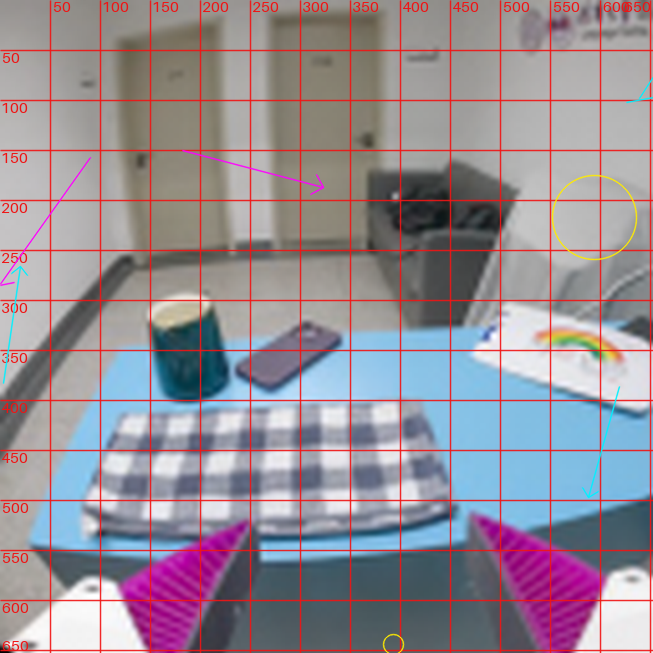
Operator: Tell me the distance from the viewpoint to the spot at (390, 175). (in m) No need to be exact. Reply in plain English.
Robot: I'd estimate 3.50 m.
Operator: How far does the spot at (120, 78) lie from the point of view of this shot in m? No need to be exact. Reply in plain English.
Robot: 3.12 m, roughly.
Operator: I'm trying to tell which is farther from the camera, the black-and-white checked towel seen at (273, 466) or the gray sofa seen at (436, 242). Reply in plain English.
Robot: The gray sofa lies farther out.
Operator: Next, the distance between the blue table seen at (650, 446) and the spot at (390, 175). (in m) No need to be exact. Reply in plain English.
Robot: Close to 3.35 m.
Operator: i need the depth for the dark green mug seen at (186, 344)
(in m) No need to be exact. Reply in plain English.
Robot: It's roughly 0.55 m from the lens.
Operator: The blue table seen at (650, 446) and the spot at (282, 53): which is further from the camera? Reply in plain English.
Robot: The spot at (282, 53), it's more distant.
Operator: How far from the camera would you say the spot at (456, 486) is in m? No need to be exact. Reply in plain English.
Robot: Estimated at 0.43 m.
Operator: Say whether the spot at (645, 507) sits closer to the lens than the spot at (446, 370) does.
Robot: yes
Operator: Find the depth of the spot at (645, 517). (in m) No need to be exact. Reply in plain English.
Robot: 0.40 m or so.
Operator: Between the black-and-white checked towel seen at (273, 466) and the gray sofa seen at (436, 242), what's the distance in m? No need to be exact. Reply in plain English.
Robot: About 1.66 m.
